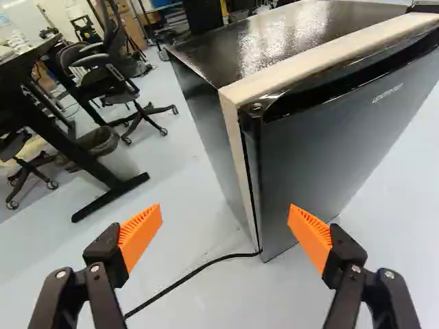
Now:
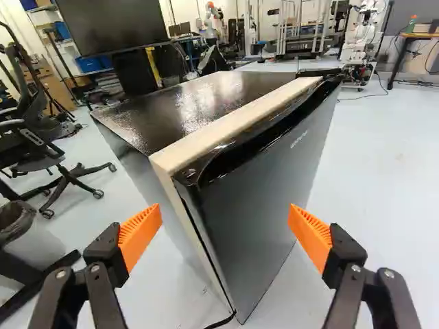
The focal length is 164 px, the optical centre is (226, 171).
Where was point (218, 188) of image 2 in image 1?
[279, 128]
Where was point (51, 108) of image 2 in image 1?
[127, 46]
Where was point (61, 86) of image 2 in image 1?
[135, 24]
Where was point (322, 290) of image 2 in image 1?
hidden
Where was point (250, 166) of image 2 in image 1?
[318, 112]
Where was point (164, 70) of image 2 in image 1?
[235, 3]
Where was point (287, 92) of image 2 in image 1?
[388, 29]
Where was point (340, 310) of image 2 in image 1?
on the gripper
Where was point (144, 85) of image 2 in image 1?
[210, 22]
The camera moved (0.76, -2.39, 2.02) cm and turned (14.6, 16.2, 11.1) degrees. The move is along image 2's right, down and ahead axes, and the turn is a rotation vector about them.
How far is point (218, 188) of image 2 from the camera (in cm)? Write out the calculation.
Same point in image 1: (279, 128)
Lens distortion: small
With the camera's turn undone = (279, 128) rotated by (-14.6, -16.2, -11.1) degrees = (225, 167)
Disparity in y = 167 - 188 = -21 px
Pixels from centre = 167 - 171 = -4 px
Depth = (focal length · move down - pixels from centre · move ahead) / disparity = (164 · (-2.39) - (-4) · 2.02) / (-21) = (-391.96 - (-8.08)) / (-21) = -383.88 / (-21) = 18.3 cm
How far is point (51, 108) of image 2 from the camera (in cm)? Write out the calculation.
Same point in image 1: (127, 46)
Lens distortion: too large to triangulate
Depth ≈ 306.9 cm
